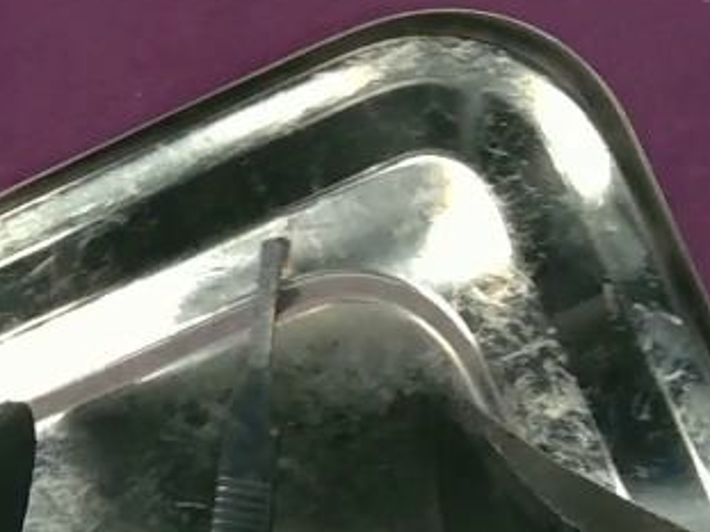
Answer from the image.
[request] Estimate the true distance between pixel <555, 51> and pixel <218, 286>. [millimetres] Return JSON.
[reply] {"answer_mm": 72}
[request] What's the straight distance from pixel <81, 243> over to pixel <3, 256>? [millimetres] Return JSON.
[reply] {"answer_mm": 15}
[request] What's the depth of pixel <218, 286> in this frame? [millimetres] Return JSON.
[reply] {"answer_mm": 159}
[request] Work out how far pixel <131, 318> is from the camera's viewpoint. [millimetres] Return JSON.
[reply] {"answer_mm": 159}
